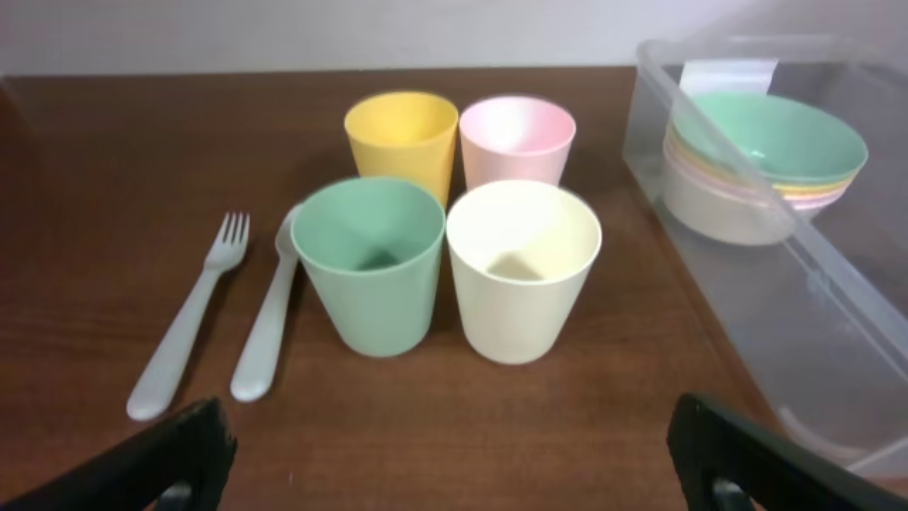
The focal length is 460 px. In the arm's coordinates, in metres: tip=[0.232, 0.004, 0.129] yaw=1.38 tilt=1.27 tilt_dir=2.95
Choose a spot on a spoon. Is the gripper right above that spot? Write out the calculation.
Spoon: at (253, 375)
Where the gripper would land: below the picture
Offset right in the picture: about -0.113 m
Offset up in the picture: about 0.096 m
Picture right, in the arm's axes = (cos(yaw), sin(yaw)) = (cos(1.38), sin(1.38)) = (0.190, 0.982)
Picture up, in the arm's axes = (-sin(yaw), cos(yaw)) = (-0.982, 0.190)
Move = offset right * picture right + offset up * picture up = -0.113 * (0.190, 0.982) + 0.096 * (-0.982, 0.190) = (-0.116, -0.093) m
New position = tip + move = (0.232, 0.004) + (-0.116, -0.093) = (0.116, -0.089) m
Distance to move = sqrt((-0.116)^2 + (-0.093)^2) = 0.149 m
Lined up (within 0.02 m)? 0.149 >= 0.02, so no
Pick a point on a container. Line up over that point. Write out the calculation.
Container: at (805, 293)
Where the gripper would land: below the picture
Offset right in the picture: about 0.161 m
Offset up in the picture: about 0.095 m
Picture right, in the arm's axes = (cos(yaw), sin(yaw)) = (cos(1.38), sin(1.38)) = (0.190, 0.982)
Picture up, in the arm's axes = (-sin(yaw), cos(yaw)) = (-0.982, 0.190)
Move = offset right * picture right + offset up * picture up = 0.161 * (0.190, 0.982) + 0.095 * (-0.982, 0.190) = (-0.063, 0.176) m
New position = tip + move = (0.232, 0.004) + (-0.063, 0.176) = (0.169, 0.180) m
Distance to move = sqrt((-0.063)^2 + 0.176^2) = 0.187 m
Already lined up (within 0.02 m)? 0.187 >= 0.02, so no
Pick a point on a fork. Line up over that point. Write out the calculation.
Fork: at (159, 381)
Where the gripper would land: below the picture
Offset right in the picture: about -0.164 m
Offset up in the picture: about 0.091 m
Picture right, in the arm's axes = (cos(yaw), sin(yaw)) = (cos(1.38), sin(1.38)) = (0.190, 0.982)
Picture up, in the arm's axes = (-sin(yaw), cos(yaw)) = (-0.982, 0.190)
Move = offset right * picture right + offset up * picture up = -0.164 * (0.190, 0.982) + 0.091 * (-0.982, 0.190) = (-0.121, -0.144) m
New position = tip + move = (0.232, 0.004) + (-0.121, -0.144) = (0.111, -0.140) m
Distance to move = sqrt((-0.121)^2 + (-0.144)^2) = 0.188 m
Already lined up (within 0.02 m)? 0.188 >= 0.02, so no
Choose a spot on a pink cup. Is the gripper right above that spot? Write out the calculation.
Pink cup: at (518, 129)
Where the gripper would land: below the picture
Offset right in the picture: about 0.046 m
Offset up in the picture: about 0.267 m
Picture right, in the arm's axes = (cos(yaw), sin(yaw)) = (cos(1.38), sin(1.38)) = (0.190, 0.982)
Picture up, in the arm's axes = (-sin(yaw), cos(yaw)) = (-0.982, 0.190)
Move = offset right * picture right + offset up * picture up = 0.046 * (0.190, 0.982) + 0.267 * (-0.982, 0.190) = (-0.253, 0.096) m
New position = tip + move = (0.232, 0.004) + (-0.253, 0.096) = (-0.021, 0.100) m
Distance to move = sqrt((-0.253)^2 + 0.096^2) = 0.271 m
Lined up (within 0.02 m)? 0.271 >= 0.02, so no
